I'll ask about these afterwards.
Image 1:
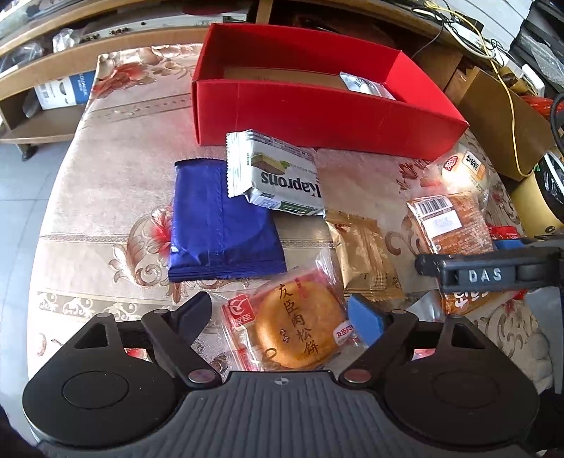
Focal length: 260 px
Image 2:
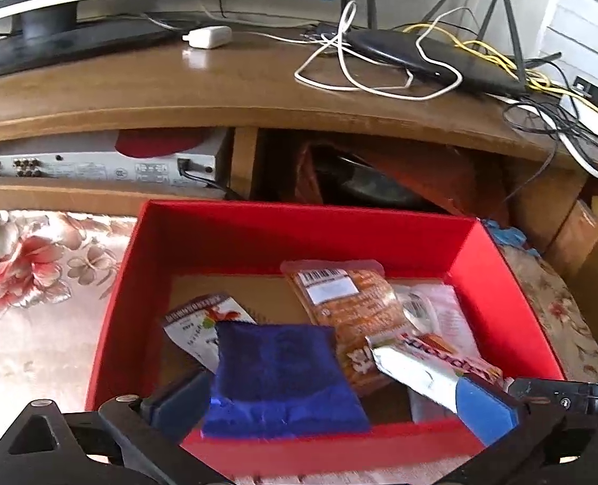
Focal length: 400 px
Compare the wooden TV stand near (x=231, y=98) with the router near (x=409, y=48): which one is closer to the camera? the wooden TV stand
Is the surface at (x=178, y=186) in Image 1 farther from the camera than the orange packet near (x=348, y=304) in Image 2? no
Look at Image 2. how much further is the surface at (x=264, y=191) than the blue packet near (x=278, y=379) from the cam 22.7 cm
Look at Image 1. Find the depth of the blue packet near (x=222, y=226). 17.6 cm
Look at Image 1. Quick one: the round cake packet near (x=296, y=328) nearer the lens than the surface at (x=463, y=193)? yes
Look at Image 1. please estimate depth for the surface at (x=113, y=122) 22.5 cm
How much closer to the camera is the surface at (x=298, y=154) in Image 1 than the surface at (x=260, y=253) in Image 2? 12.5 cm
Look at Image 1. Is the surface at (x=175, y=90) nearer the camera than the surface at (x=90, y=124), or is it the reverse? the surface at (x=90, y=124)
